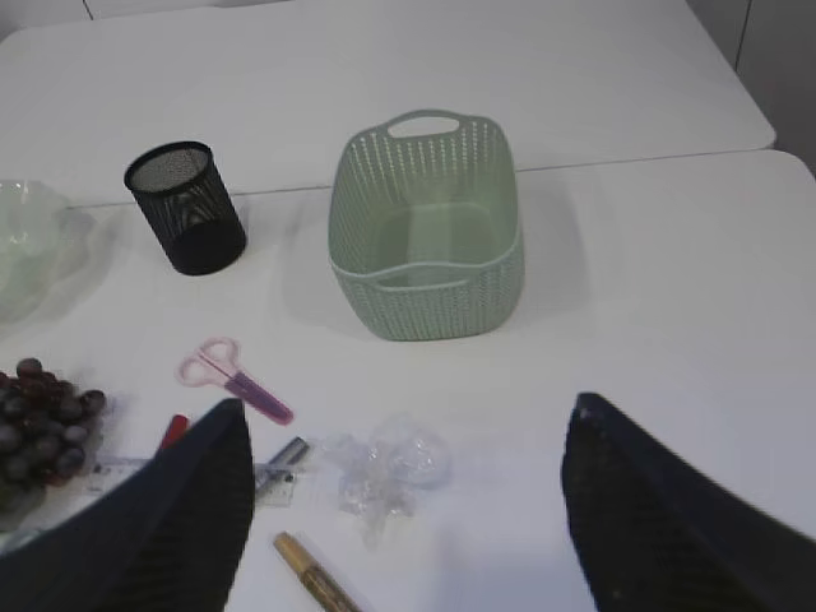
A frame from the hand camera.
shift to point the fingers at the plastic sheet at (388, 466) = Left: 1 cm, down: 23 cm
the plastic sheet at (388, 466) depth along approach from the jaw tips = 26 cm
